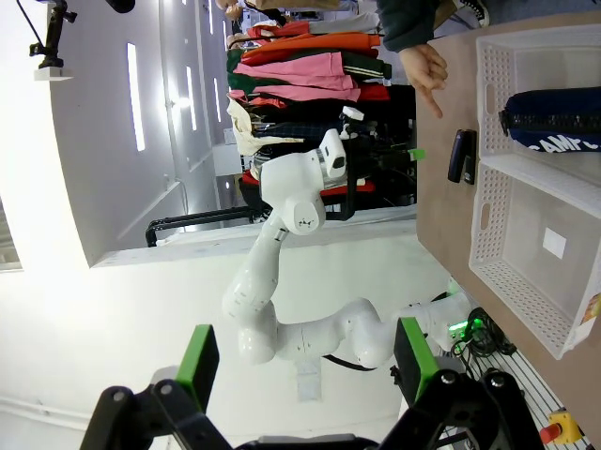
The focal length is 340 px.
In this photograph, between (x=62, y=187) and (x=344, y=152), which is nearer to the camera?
(x=344, y=152)

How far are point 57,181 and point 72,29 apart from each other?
100.6cm

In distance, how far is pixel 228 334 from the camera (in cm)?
202.6

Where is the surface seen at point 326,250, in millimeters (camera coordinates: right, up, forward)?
(126, -109, 1965)

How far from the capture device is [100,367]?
6.971ft

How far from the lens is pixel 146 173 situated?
2826mm

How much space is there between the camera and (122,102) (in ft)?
7.709

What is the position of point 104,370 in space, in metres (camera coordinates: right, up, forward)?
(-1.526, -1.062, 2.139)

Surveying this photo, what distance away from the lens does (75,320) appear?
196.6 cm

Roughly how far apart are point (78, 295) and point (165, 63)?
2713 millimetres

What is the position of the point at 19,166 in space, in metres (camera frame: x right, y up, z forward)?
(-1.759, 0.404, 1.543)

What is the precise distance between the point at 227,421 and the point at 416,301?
171.7 centimetres

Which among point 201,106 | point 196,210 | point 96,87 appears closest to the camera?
point 96,87

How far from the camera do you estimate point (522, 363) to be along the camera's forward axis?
0.695 meters

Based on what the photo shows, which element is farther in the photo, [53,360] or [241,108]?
[53,360]

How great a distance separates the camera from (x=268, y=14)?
261.7cm

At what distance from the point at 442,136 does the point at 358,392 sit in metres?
2.076

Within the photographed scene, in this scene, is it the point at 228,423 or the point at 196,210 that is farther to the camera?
the point at 196,210

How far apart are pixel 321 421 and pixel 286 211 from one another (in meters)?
2.316

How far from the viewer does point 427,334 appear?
0.949 m

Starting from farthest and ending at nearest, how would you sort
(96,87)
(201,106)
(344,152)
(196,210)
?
(201,106)
(196,210)
(96,87)
(344,152)

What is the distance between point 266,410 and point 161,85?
10.796ft

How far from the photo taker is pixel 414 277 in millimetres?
2083
